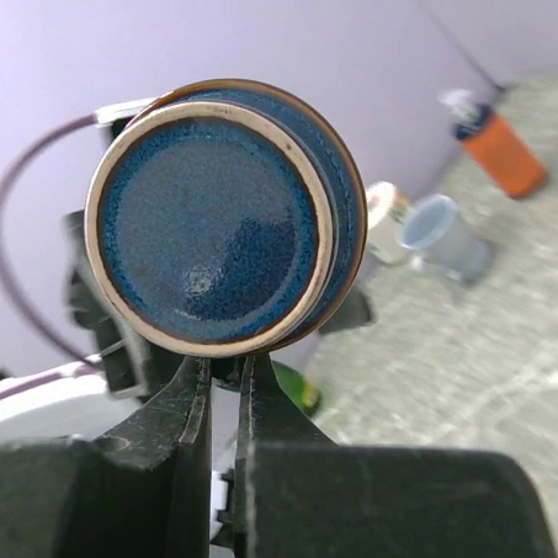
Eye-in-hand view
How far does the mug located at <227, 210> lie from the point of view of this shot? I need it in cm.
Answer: around 9.8 cm
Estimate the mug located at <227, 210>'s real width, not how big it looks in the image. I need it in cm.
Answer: around 6.1 cm
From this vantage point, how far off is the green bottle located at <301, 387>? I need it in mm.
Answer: around 753 mm
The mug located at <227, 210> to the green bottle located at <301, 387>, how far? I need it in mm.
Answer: around 680 mm
